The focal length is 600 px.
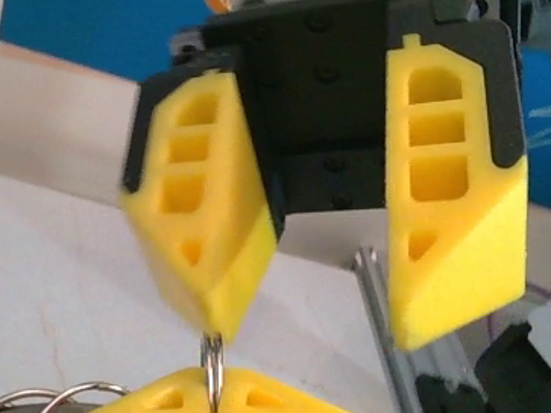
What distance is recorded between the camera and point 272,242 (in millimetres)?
175

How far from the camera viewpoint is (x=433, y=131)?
0.415 feet

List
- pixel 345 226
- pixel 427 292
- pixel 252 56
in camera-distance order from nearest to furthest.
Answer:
pixel 427 292 < pixel 252 56 < pixel 345 226

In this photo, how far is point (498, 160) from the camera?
0.117 meters

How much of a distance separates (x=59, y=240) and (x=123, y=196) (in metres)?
0.488

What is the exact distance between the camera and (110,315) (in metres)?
0.534

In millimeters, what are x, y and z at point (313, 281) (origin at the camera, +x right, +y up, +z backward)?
(42, -85, -697)

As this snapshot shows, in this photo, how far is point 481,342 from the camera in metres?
0.725

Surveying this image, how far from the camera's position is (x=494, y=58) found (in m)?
0.130

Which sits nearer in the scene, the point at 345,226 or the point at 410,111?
the point at 410,111

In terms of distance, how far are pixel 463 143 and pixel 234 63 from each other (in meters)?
0.062

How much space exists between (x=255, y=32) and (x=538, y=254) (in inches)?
29.77

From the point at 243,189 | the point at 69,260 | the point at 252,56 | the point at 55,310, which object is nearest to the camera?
the point at 243,189

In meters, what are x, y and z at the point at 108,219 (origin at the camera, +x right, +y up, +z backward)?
(-0.184, -0.014, -0.643)

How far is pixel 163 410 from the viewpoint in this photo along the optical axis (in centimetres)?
7.8

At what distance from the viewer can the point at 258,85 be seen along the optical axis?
0.170 m

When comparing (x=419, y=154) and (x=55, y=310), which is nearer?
(x=419, y=154)

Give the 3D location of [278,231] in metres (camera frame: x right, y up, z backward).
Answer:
(0.001, -0.007, -0.183)

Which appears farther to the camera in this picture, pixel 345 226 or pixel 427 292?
pixel 345 226

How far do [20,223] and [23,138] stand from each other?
0.145 meters

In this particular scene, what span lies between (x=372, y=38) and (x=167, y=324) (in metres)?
0.440

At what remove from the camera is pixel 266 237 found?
0.166 metres

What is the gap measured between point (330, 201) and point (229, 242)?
0.225 ft
